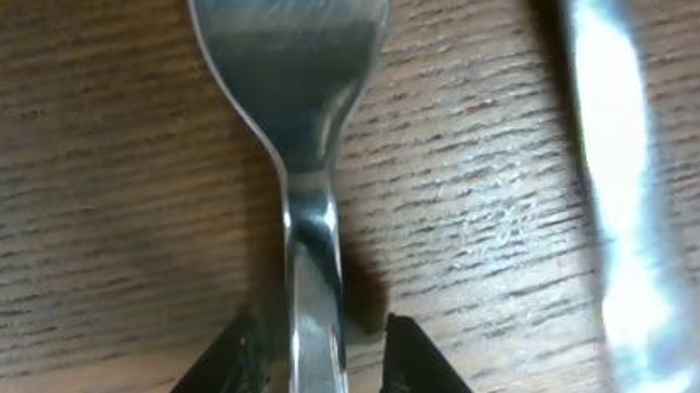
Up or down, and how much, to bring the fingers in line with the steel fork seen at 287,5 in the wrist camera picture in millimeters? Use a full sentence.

The vertical component of the steel fork seen at 287,5's offset from the gripper axis, in the wrist image, is 58 millimeters up.

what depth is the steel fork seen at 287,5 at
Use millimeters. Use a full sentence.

The camera is separated from the steel fork seen at 287,5 by 66 millimeters.

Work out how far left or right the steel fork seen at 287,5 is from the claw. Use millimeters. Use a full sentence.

Lining my fingers up with the steel fork seen at 287,5 takes a sideways move of 3 millimeters left.

